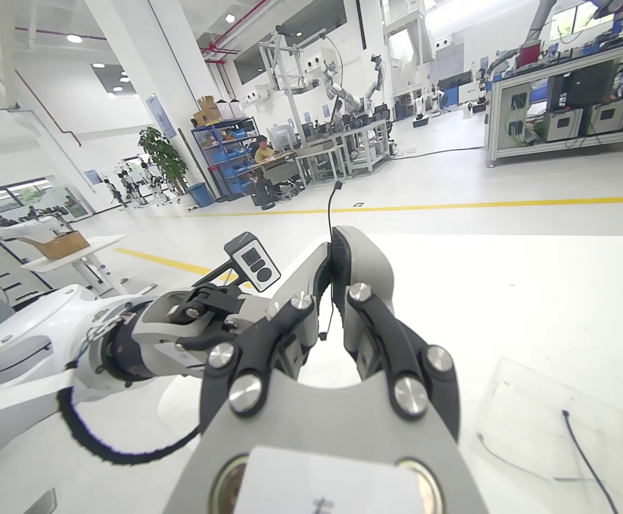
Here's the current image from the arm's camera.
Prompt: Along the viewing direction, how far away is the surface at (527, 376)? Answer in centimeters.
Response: 26.9 centimeters

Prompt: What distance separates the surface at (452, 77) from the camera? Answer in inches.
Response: 202.5 inches

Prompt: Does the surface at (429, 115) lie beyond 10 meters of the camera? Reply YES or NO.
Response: NO

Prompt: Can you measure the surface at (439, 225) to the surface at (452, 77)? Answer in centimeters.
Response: 529.6 centimeters

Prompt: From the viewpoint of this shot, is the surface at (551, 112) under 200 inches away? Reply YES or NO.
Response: YES

